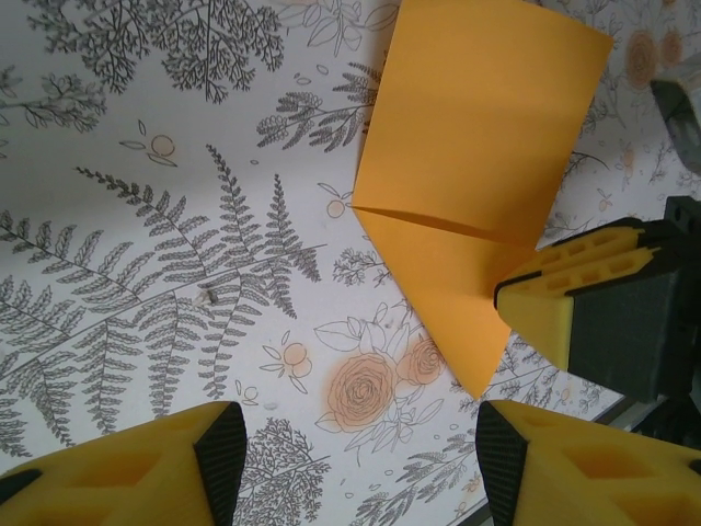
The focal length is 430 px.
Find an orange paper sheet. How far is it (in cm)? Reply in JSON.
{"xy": [490, 81], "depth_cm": 16.6}
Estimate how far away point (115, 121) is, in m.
0.14
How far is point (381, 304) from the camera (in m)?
0.21
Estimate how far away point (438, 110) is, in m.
0.17
